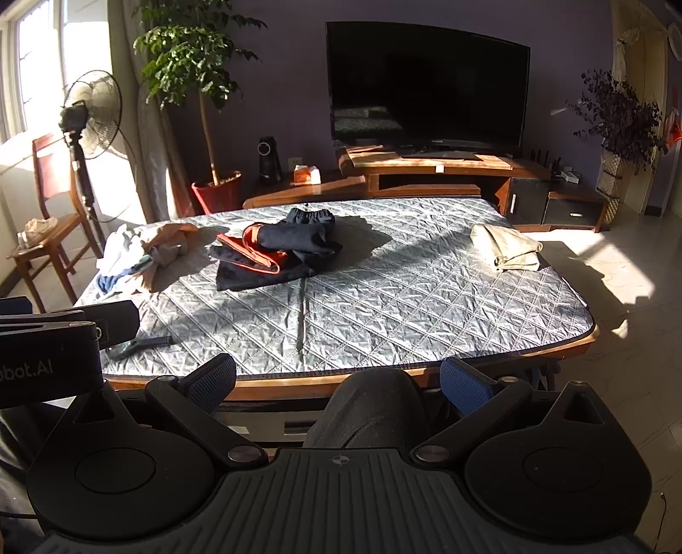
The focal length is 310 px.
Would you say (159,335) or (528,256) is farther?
(528,256)

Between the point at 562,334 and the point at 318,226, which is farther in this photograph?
the point at 318,226

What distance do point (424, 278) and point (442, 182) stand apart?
99.8 centimetres

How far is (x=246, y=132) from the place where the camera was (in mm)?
1471

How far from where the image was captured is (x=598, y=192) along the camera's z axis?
1579mm

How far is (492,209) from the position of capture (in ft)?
3.170

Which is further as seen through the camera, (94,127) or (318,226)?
(94,127)

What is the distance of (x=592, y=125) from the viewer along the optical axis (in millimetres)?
1510

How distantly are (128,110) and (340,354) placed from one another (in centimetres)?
149.7

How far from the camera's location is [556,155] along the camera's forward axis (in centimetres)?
170.2

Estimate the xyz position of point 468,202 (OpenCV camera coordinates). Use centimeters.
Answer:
(43.9, -28.8, 100.3)

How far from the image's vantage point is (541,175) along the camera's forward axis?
4.647 ft

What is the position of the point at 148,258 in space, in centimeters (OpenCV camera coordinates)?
(-46.9, -6.9, 68.4)

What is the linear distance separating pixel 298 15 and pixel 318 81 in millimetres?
387

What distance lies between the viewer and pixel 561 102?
1466 mm

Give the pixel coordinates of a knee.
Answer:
[371, 405]

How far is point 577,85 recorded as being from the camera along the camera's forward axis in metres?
1.352

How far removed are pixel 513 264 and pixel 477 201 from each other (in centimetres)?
41.8
